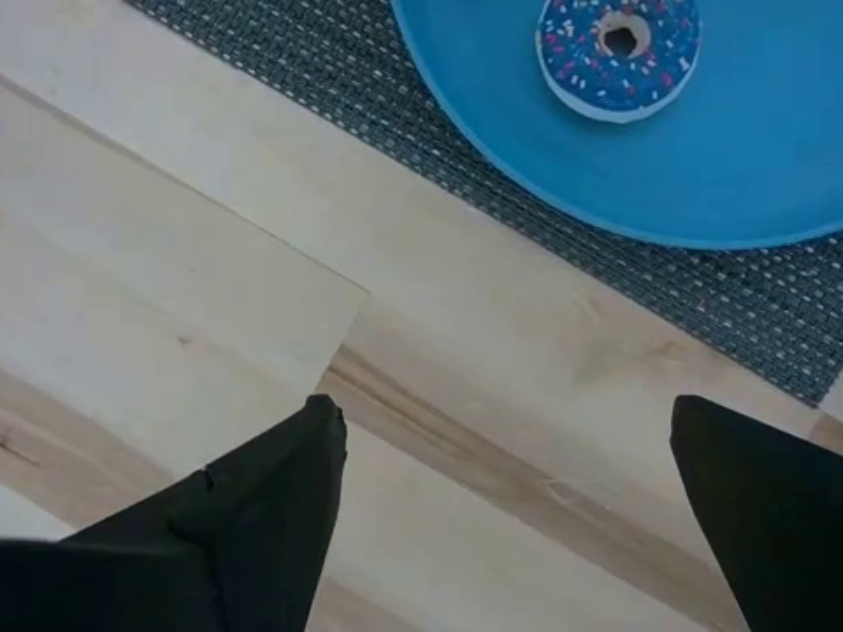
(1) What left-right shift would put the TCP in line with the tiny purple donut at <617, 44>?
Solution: right by 37 millimetres
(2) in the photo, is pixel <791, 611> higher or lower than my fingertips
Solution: lower
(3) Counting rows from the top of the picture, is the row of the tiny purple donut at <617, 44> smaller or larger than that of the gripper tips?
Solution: smaller
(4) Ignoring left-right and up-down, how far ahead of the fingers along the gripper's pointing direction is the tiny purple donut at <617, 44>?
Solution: 94 millimetres
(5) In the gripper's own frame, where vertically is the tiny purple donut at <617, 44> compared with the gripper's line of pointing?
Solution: up by 74 millimetres
